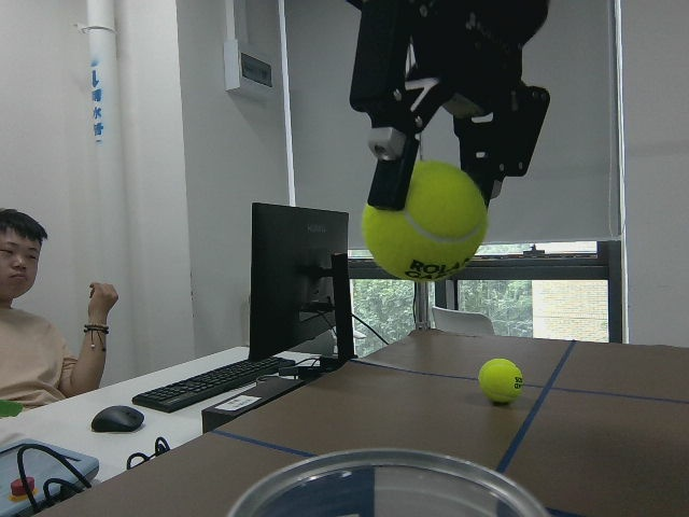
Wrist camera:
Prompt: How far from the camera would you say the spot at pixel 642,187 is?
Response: 211.9 centimeters

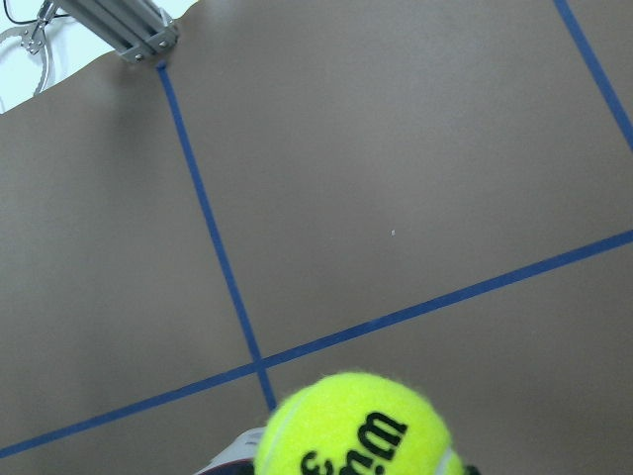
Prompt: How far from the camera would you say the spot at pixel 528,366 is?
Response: 39.5 centimeters

